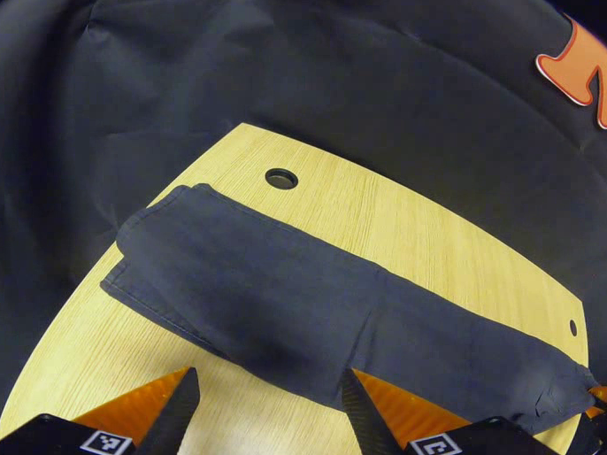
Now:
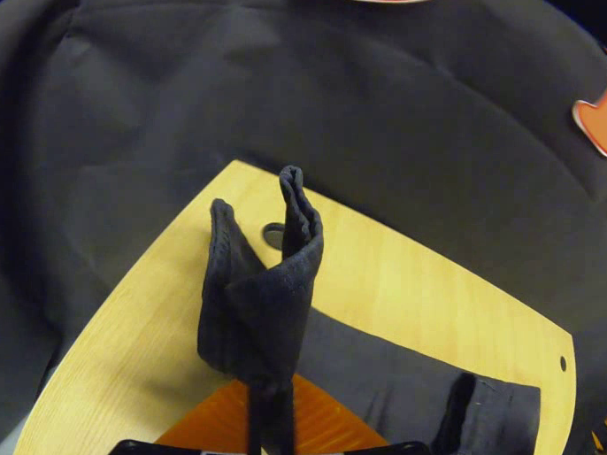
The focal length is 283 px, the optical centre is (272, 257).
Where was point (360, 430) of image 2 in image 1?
on the gripper
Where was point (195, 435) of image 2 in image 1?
on the gripper
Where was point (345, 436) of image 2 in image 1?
on the gripper
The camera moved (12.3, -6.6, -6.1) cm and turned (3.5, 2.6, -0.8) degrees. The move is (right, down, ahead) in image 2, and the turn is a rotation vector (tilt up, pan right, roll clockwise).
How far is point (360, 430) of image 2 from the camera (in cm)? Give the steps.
Match in image 1: it moves with the camera, so can't triangulate
Depth ≈ 8.5 cm
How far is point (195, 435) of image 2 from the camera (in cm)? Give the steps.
Match in image 1: it moves with the camera, so can't triangulate
Depth ≈ 8.1 cm
